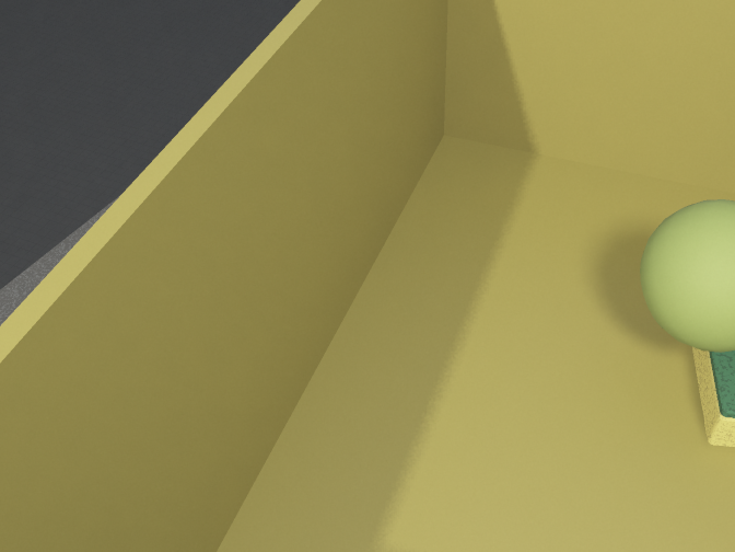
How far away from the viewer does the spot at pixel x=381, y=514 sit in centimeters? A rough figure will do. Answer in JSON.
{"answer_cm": 44}

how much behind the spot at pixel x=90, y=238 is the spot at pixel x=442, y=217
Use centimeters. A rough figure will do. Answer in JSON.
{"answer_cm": 33}

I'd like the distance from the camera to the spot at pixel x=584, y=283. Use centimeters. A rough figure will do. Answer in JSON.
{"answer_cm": 55}

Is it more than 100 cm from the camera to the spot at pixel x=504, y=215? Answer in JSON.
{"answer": false}

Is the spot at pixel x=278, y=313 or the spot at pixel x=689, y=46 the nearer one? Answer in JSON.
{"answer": "spot at pixel x=278, y=313"}

